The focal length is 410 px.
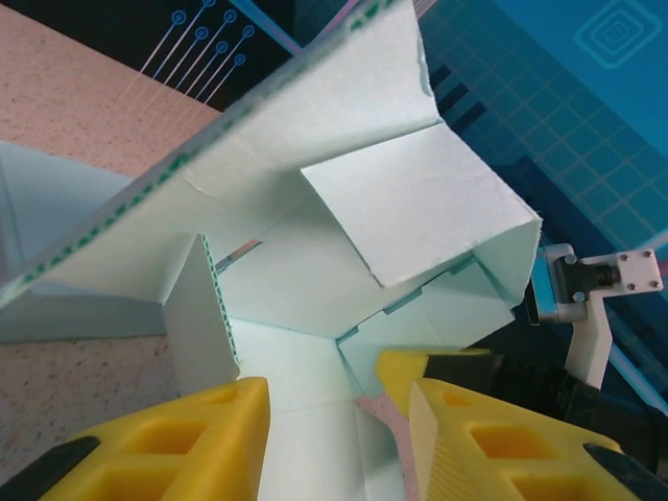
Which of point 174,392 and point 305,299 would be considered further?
point 174,392

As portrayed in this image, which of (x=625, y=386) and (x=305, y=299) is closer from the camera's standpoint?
(x=305, y=299)

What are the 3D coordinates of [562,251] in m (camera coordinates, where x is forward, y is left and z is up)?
(0.202, -0.114, -0.001)

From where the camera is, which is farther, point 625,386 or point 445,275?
point 625,386

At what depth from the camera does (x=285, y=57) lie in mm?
628

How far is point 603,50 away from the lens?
538mm

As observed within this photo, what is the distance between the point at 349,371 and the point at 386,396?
0.026 meters

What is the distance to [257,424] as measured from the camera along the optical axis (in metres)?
0.084

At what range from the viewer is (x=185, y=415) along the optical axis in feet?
0.235

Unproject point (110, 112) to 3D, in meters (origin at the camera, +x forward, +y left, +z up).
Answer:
(0.400, 0.223, 0.137)

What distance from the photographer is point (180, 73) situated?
54.8 cm

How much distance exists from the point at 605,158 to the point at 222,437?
61.9 centimetres

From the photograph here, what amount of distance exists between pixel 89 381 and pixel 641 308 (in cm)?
58.7

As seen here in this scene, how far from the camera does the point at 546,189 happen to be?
565mm

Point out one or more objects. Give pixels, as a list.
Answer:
- box (418, 209)

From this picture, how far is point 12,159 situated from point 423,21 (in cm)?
63.5

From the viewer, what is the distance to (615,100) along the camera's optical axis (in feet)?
1.735

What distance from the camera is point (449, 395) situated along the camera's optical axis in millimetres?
81
